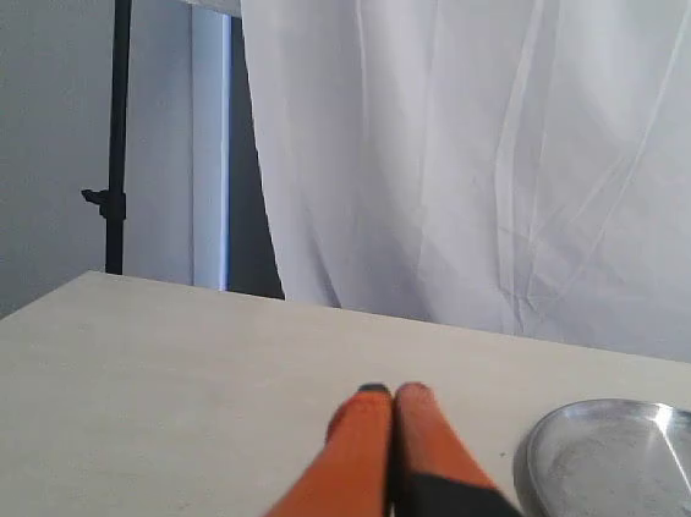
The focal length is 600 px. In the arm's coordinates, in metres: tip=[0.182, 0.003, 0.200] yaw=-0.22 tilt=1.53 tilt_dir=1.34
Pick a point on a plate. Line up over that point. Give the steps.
Plate: pixel (610, 471)
Spot straight below the gripper: below the image
Error right in the image ≈ 0.190 m
Error up in the image ≈ 0.255 m
Image right, in the arm's axes = (cos(yaw), sin(yaw)) = (cos(-0.22), sin(-0.22)) = (0.976, -0.218)
Image up, in the arm's axes = (-sin(yaw), cos(yaw)) = (0.218, 0.976)
Move = error right · image right + error up · image up = 0.190 · (0.976, -0.218) + 0.255 · (0.218, 0.976) = (0.241, 0.207) m
Goal = tip + move = (0.182, 0.003) + (0.241, 0.207) = (0.423, 0.210) m
Distance to move = √(0.241² + 0.207²) = 0.318 m
Already lined up (within 0.02 m)? 0.318 ≥ 0.02, so no
